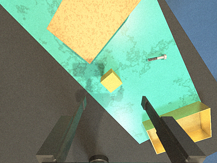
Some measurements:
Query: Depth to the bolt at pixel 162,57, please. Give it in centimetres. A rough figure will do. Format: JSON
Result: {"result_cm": 24}
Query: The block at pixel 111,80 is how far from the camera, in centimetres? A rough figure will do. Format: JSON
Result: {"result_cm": 23}
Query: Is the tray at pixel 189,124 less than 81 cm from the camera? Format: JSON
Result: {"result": true}
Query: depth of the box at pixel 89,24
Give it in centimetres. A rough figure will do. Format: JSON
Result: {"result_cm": 14}
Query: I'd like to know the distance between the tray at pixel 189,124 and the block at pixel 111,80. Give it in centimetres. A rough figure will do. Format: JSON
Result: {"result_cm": 37}
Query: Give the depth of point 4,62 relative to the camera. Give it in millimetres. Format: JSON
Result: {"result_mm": 244}
